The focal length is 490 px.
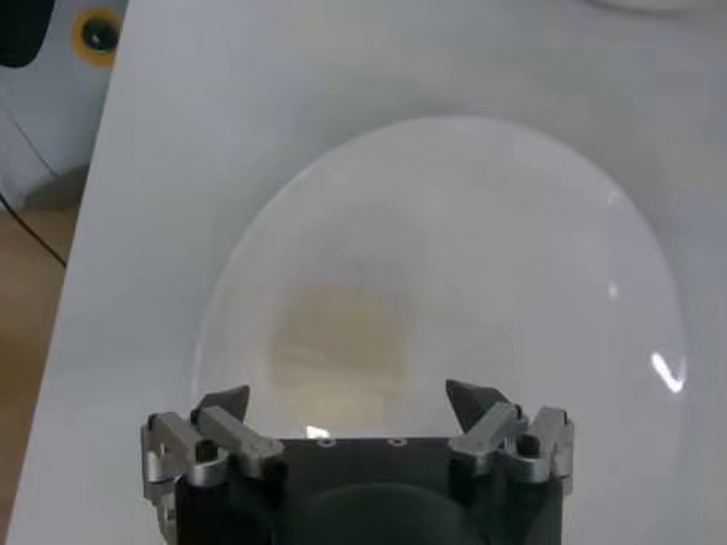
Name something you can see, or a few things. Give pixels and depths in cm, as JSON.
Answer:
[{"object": "baozi", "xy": [339, 333], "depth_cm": 28.7}]

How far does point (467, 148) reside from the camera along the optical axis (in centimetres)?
29.0

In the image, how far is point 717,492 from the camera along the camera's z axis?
0.374 meters

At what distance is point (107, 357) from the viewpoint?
25.8 centimetres

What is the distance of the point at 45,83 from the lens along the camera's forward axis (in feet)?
2.231

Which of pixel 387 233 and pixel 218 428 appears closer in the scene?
pixel 218 428

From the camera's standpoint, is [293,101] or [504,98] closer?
[293,101]

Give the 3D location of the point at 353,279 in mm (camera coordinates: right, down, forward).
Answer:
(-7, 4, 288)

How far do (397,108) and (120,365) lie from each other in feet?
0.722

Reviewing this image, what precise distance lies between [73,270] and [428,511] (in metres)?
0.224

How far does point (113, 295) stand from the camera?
259 mm

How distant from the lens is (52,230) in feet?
2.678

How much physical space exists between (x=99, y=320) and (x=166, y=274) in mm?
44

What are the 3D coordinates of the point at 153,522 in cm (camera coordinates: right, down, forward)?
(-12.0, 14.2, 26.5)

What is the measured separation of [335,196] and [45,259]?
813 millimetres

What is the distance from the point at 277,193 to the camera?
281 mm

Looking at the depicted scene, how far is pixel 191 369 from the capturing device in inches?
10.59

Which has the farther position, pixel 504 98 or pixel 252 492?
pixel 504 98
